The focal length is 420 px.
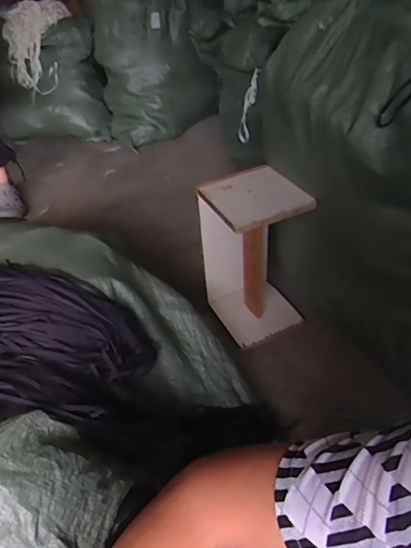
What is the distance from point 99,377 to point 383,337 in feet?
2.108

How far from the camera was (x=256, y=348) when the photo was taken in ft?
3.868

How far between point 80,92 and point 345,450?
248.5 cm

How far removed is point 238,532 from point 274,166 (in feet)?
3.198

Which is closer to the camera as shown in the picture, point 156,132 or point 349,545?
point 349,545

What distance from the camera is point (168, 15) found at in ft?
7.036

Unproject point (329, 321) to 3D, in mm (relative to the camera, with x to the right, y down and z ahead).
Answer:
(323, 124, 1089)

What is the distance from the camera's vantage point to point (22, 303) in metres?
0.777

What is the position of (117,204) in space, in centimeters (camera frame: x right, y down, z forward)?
(-38.8, -30.7, 185.3)

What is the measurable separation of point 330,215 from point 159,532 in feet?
2.891

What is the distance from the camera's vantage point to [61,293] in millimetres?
804

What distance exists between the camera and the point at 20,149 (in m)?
2.399

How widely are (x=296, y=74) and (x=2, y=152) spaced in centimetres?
135.8

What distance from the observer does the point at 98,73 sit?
7.945 feet

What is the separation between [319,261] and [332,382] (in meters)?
0.345

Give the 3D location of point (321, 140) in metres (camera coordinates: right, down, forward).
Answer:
(0.241, -0.278, 0.869)

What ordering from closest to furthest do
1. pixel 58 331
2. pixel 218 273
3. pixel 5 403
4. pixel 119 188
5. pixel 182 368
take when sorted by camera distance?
pixel 5 403 → pixel 58 331 → pixel 182 368 → pixel 218 273 → pixel 119 188

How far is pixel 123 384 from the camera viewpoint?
81.7 cm

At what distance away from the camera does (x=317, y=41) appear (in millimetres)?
834

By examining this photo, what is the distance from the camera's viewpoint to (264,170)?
3.713 feet

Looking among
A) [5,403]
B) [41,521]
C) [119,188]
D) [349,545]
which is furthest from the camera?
[119,188]

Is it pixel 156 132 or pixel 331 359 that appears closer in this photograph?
pixel 331 359

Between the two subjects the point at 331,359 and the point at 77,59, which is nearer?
the point at 331,359
